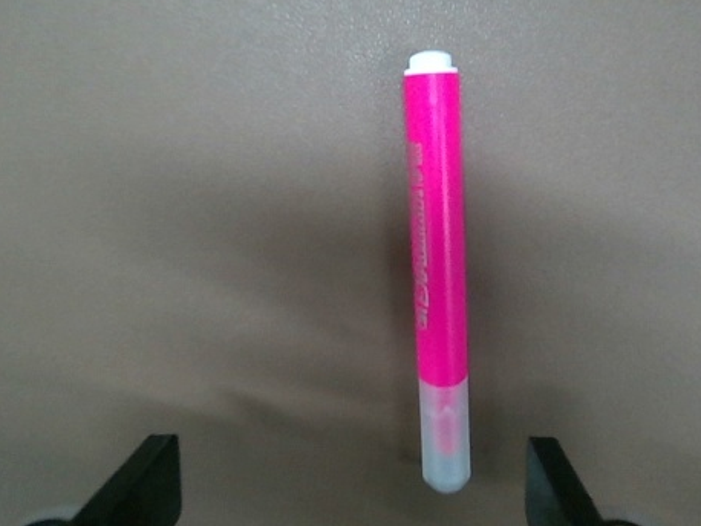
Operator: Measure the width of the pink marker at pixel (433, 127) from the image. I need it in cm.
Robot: Roughly 1.3 centimeters
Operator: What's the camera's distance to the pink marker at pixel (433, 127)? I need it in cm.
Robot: Roughly 14.7 centimeters
